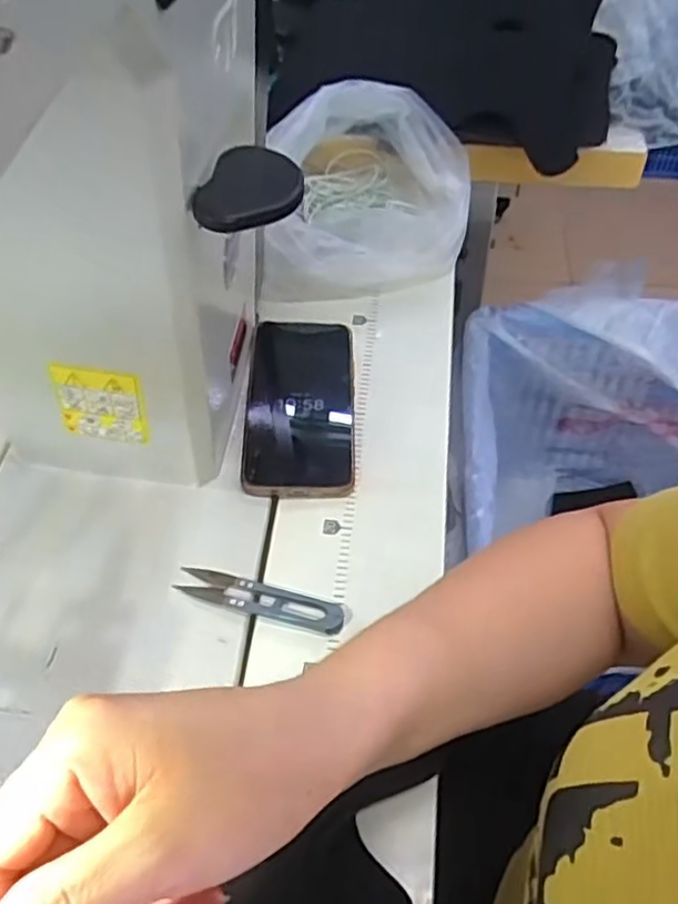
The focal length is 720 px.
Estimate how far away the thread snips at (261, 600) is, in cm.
43.4
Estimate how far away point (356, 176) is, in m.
0.546
